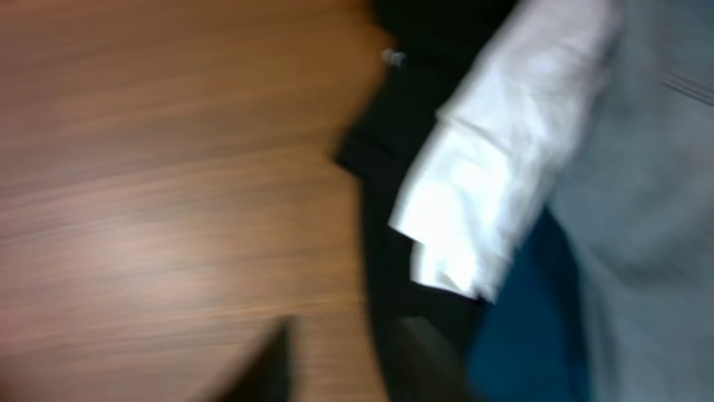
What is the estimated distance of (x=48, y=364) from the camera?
1.089 feet

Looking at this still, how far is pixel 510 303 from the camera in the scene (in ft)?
0.90

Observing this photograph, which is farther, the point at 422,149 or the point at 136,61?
the point at 136,61

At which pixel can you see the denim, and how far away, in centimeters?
(653, 201), 26.5 centimeters

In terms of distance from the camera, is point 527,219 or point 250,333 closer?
point 527,219

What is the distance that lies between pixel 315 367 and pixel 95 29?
41.8 centimetres

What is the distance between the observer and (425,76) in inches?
12.33

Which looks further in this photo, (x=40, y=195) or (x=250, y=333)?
(x=40, y=195)

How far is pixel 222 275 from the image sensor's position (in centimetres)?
32.6

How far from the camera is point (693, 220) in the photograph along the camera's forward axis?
0.26 m

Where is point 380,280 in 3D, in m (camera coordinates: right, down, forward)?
(0.023, 0.068, 0.304)

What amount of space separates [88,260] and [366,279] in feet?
0.88

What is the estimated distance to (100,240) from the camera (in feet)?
1.14

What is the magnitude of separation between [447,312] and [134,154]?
1.083ft

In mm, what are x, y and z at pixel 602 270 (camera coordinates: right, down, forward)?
(185, 53, 267)

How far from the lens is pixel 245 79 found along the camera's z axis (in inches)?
14.05

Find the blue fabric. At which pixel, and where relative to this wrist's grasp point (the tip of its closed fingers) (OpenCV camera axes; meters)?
(524, 336), offset (0.130, 0.069, 0.177)

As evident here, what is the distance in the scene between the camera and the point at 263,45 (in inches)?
14.20

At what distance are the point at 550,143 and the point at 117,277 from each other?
0.40m
